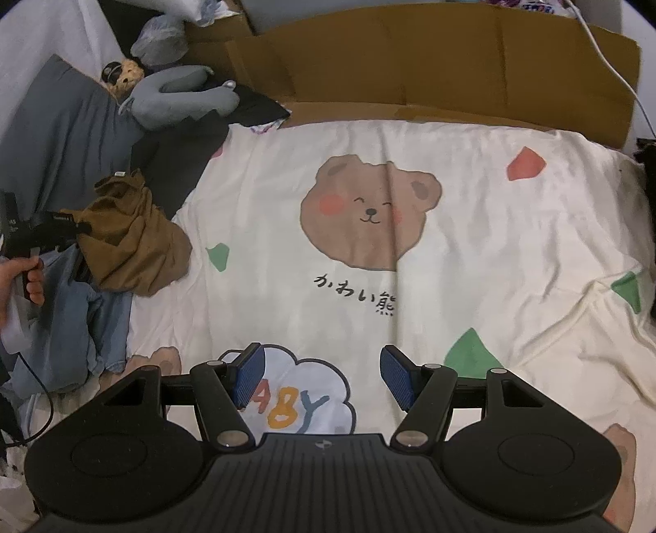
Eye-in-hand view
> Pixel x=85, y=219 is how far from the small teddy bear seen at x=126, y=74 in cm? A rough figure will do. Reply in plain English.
Estimated: 46 centimetres.
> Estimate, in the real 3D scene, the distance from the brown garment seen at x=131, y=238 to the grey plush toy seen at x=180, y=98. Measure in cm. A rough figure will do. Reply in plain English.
My estimate is 32 centimetres.
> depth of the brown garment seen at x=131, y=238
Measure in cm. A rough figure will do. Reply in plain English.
Depth: 48 centimetres.
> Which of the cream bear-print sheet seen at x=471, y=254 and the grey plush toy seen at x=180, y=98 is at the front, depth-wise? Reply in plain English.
Pretty sure it's the cream bear-print sheet.
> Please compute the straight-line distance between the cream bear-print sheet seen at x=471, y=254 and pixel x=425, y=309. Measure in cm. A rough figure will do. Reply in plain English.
Around 8 centimetres.
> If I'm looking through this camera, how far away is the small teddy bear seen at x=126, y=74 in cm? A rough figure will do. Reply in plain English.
54 centimetres.
